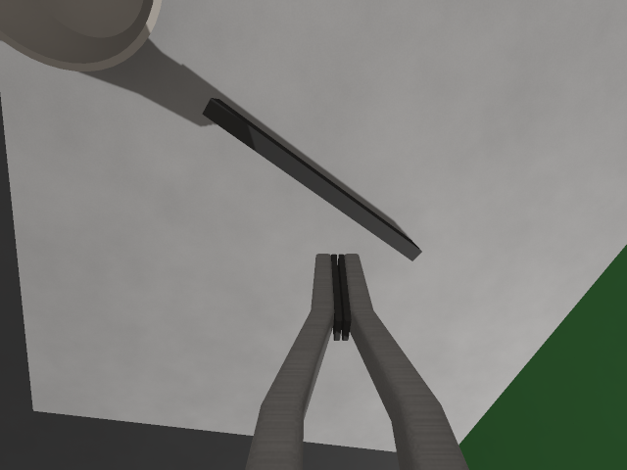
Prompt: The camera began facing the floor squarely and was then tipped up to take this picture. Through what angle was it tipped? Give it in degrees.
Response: 25°

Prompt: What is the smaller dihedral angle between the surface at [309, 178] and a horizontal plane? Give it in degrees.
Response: 1°

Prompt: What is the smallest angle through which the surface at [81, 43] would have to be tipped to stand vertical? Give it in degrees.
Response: 37°

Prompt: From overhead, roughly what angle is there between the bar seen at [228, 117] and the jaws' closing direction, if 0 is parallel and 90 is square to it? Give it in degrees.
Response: 37°

